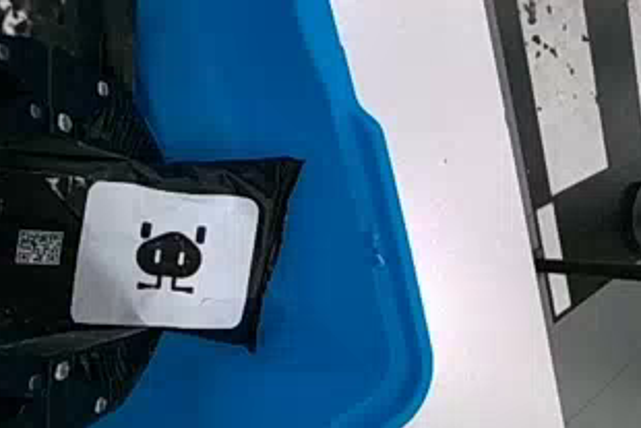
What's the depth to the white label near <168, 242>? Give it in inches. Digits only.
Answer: 6.4
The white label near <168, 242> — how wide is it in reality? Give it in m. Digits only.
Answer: 0.060
